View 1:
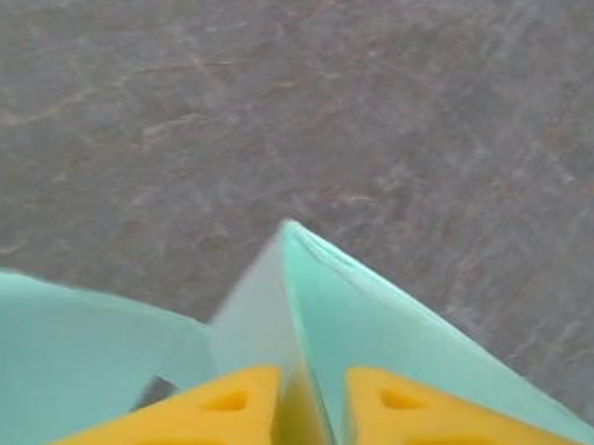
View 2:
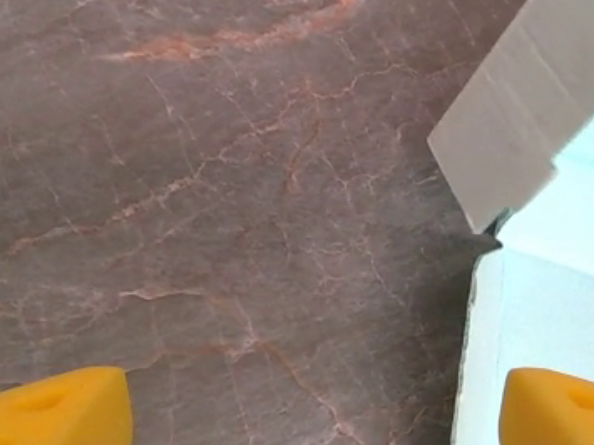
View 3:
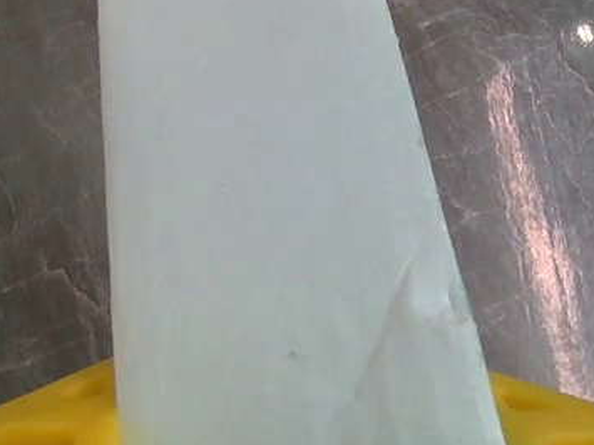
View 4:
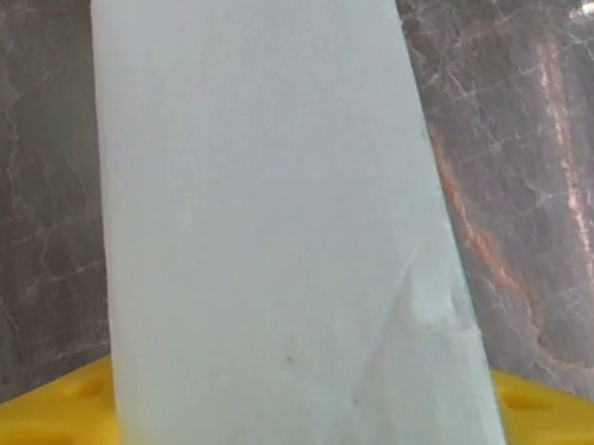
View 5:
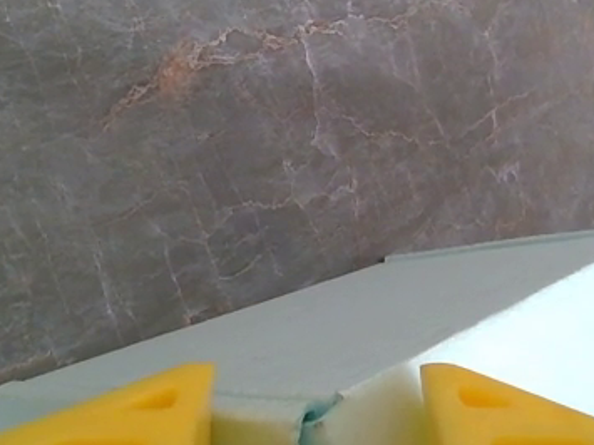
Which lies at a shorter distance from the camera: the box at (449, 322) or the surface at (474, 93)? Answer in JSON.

{"answer": "box at (449, 322)"}

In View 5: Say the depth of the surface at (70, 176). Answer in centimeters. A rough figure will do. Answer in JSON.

{"answer_cm": 17}

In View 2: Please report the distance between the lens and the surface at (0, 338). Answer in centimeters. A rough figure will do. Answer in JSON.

{"answer_cm": 18}

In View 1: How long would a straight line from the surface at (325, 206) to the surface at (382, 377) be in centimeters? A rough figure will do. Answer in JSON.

{"answer_cm": 27}

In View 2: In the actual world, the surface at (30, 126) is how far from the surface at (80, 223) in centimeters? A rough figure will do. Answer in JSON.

{"answer_cm": 3}

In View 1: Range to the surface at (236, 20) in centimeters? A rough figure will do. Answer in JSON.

{"answer_cm": 41}

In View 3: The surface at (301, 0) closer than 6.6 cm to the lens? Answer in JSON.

{"answer": false}

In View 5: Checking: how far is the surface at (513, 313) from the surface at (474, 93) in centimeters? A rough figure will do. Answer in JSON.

{"answer_cm": 22}

